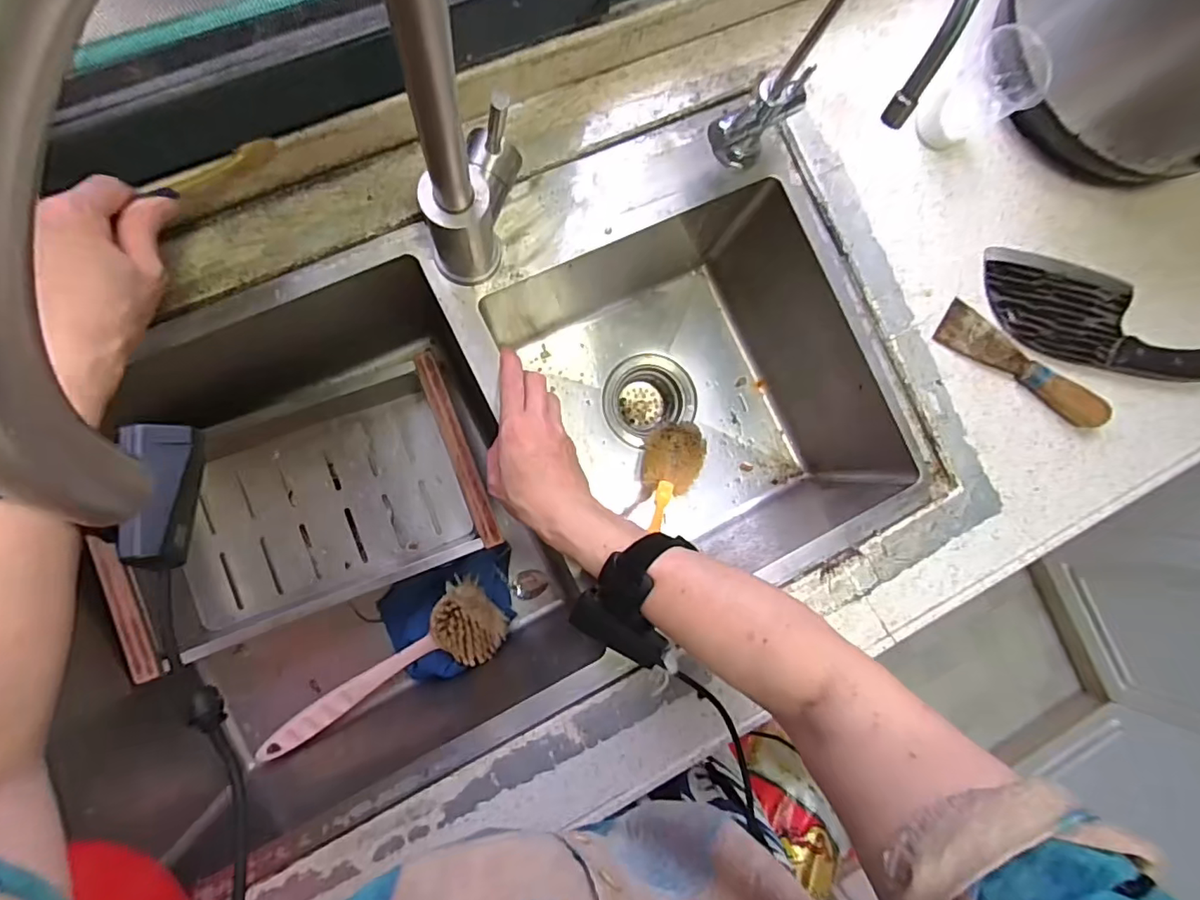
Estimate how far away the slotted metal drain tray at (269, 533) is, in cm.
56.0
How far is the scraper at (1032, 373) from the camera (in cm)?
52.0
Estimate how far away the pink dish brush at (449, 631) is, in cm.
57.0
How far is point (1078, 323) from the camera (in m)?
0.527
